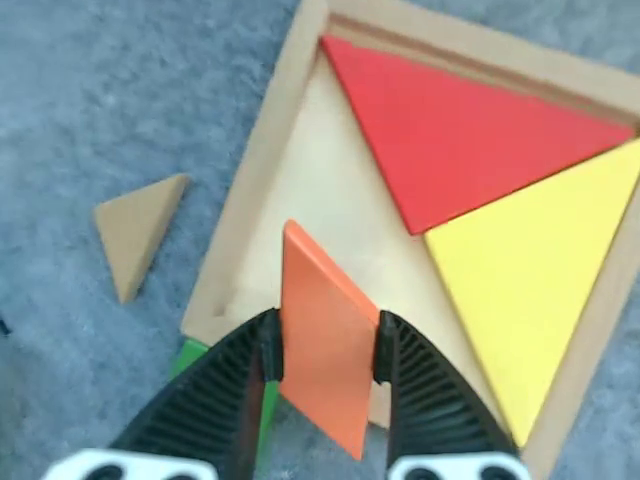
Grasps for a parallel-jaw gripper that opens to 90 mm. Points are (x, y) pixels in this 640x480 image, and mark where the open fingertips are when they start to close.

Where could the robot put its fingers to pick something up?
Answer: [[83, 196], [187, 255]]

